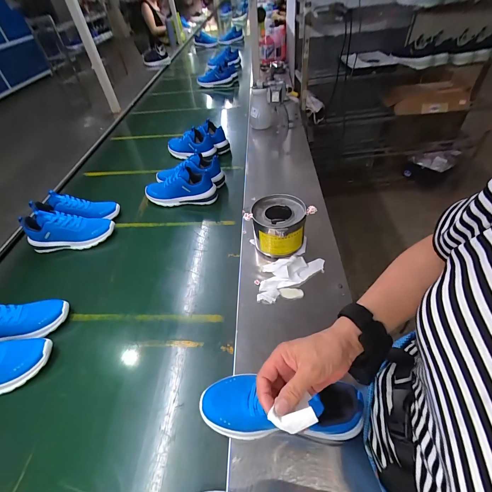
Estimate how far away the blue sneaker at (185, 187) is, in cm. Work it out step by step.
Edge pixels: (145, 190), (216, 186)
Physical span across the line of sight ~ 25.4 cm
Span in pixels = sqrt((216 - 145)**2 + (190 - 186)**2) = 71 px
Focal length ~ 270 px
Depth = focal length * physical span / span in pixels = 270 * 25.4 / 71 = 96.6 cm
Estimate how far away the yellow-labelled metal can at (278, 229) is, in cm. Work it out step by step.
Edge pixels: (278, 194), (278, 257)
Physical span across the line of sight ~ 17.4 cm
Span in pixels = 257 - 194 = 63 px
Depth = focal length * physical span / span in pixels = 270 * 17.4 / 63 = 74.6 cm
